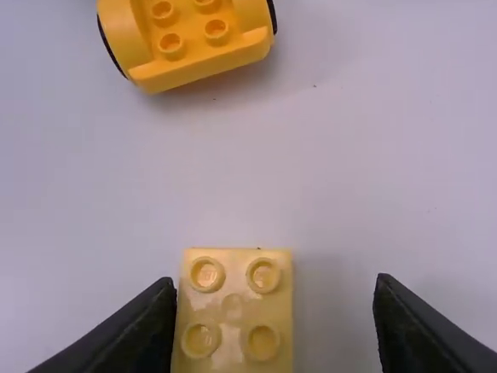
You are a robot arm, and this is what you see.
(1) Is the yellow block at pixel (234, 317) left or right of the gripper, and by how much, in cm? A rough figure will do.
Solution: 1 cm left
